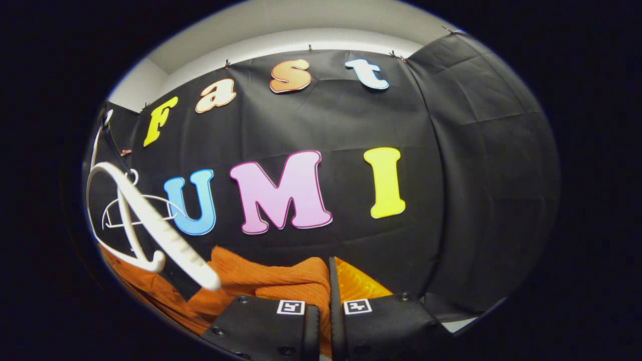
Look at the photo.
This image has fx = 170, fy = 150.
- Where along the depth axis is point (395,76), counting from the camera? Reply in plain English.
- The distance from the camera to point (395,76) is 62.4 centimeters.
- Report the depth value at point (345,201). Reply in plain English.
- Point (345,201) has a depth from the camera of 55.1 centimeters.
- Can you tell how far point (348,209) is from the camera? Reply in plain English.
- The depth at point (348,209) is 55.0 centimeters.
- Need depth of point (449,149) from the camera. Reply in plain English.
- Relative to the camera, point (449,149) sits at a depth of 56.8 centimeters.
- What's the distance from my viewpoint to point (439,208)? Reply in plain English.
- The distance from the camera to point (439,208) is 59.4 centimeters.
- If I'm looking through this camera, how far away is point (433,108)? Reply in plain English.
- From the viewpoint of this photo, point (433,108) is 60.0 centimeters away.
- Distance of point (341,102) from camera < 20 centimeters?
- No.
